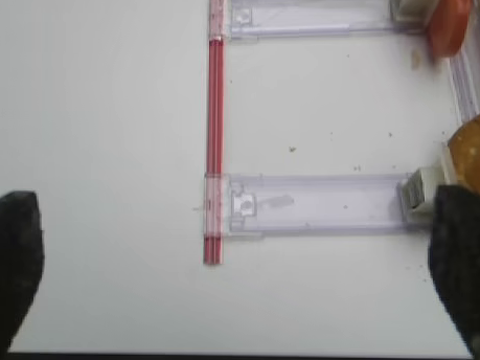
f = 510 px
1. What's the depth of the upright glossy red tomato slices seen at (446, 0) in this frame in inches?
12.3 inches
2. To center the gripper on the upright glossy red tomato slices seen at (446, 0), go left or right?
right
